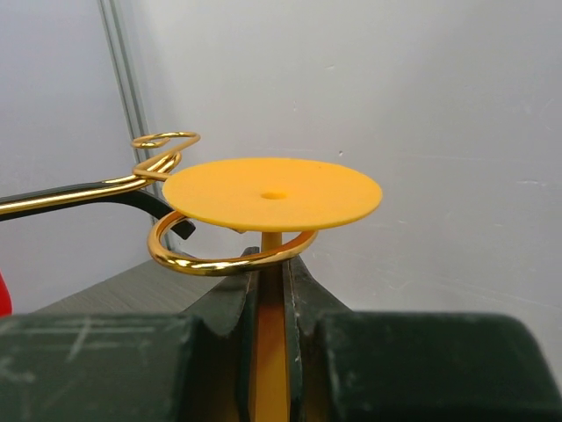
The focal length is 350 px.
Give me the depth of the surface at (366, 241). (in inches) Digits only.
17.5
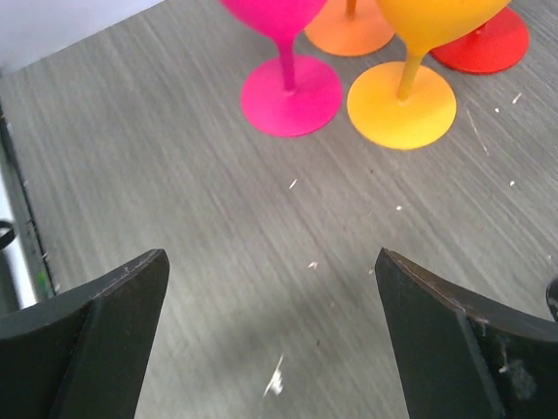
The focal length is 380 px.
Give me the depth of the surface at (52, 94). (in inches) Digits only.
12.2
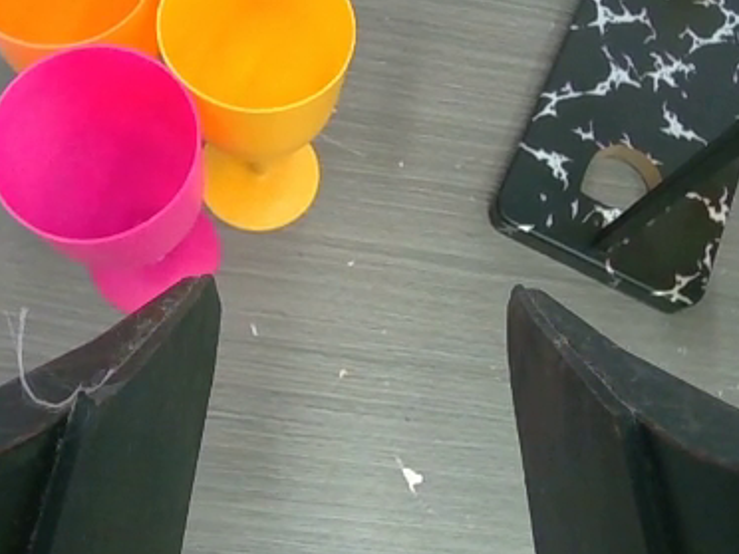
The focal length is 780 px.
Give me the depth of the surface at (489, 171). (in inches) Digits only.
19.6
